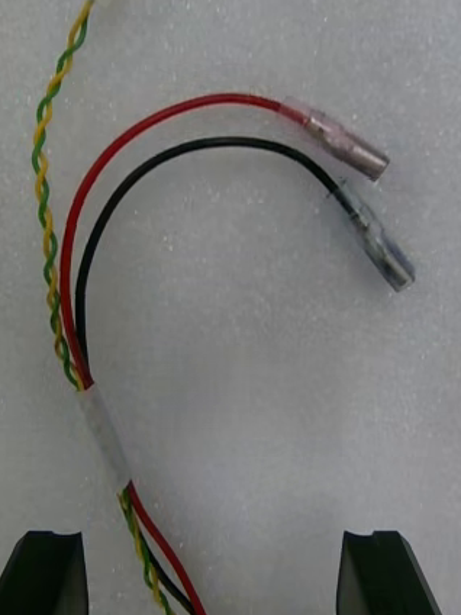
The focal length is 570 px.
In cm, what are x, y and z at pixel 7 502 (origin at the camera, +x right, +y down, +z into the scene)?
(-5.1, 4.4, 13.1)

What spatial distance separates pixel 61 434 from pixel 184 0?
9.3 cm

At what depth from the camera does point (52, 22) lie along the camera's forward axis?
0.105 metres

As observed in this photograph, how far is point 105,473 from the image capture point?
0.129 meters

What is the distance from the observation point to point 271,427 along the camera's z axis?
0.125 m

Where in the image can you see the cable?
[96, 417]

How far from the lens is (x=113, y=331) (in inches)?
4.75

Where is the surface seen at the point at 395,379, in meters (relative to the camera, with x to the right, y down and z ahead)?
(0.034, 0.015, 0.122)

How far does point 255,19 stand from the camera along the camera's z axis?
10.4 cm

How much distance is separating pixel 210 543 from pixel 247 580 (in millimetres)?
13

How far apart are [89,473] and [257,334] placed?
1.95 inches

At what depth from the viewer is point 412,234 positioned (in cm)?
11.4

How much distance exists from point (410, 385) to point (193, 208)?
5.8cm

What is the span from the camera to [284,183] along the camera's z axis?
4.40 inches

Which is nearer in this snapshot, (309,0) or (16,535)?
(309,0)

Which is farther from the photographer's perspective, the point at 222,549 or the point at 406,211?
the point at 222,549

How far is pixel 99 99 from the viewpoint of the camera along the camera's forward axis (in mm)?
109
